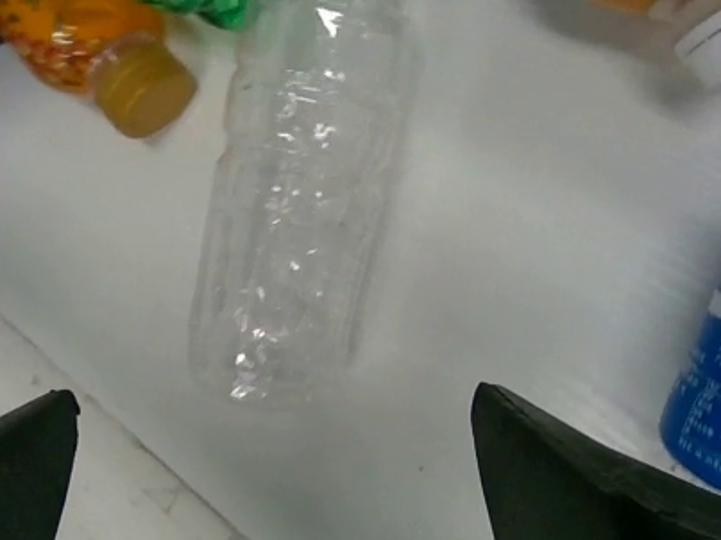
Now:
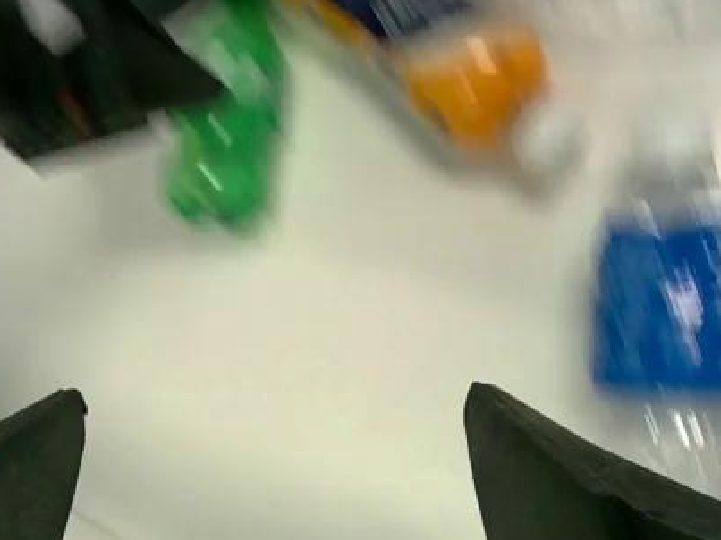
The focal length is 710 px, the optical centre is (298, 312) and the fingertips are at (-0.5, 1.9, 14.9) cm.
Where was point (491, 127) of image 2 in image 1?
out of view
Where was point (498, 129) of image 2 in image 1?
[664, 4]
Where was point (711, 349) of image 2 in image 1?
out of view
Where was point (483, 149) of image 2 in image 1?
[625, 23]
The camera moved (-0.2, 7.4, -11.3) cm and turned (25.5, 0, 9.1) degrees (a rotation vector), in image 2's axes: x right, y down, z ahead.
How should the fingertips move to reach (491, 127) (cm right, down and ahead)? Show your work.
Same point in image 1: out of view, so can't triangulate
Depth by eye ≈ 31.8 cm
Right of the camera = (x - centre x) · depth / focal length = (491 - 298) · 31.8 / 710 = 8.6 cm
Down from the camera = (y - centre y) · depth / focal length = (127 - 312) · 31.8 / 710 = -8.3 cm
Offset = (right, down, depth) - fingertips = (8.6, -8.3, 31.8) - (-0.5, 1.9, 14.9) = (9.1, -10.2, 16.9) cm
Between the fingers? no
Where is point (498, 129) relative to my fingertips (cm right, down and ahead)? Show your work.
Same point in image 1: (664, 4)
Lens distortion: small
With the camera's turn undone = (664, 4) rotated by (-25.5, 0, -9.1) degrees = (604, 289)
Disparity in y = 289 - 129 = 160 px
Pixels from centre = 289 - 312 = -23 px
Depth = (focal length · move down - pixels from centre · move ahead) / disparity = (710 · 7.4 - (-23) · (-11.3)) / 160 = (5254 - 259.9) / 160 = 4994.1 / 160 = 31.2 cm
Right of the camera = (x - centre x) · depth / focal length = (498 - 298) · 31.2 / 710 = 8.8 cm
Down from the camera = (y - centre y) · depth / focal length = (129 - 312) · 31.2 / 710 = -8.0 cm
Offset = (right, down, depth) - fingertips = (8.8, -8.0, 31.2) - (-0.5, 1.9, 14.9) = (9.3, -9.9, 16.3) cm
Between the fingers? no
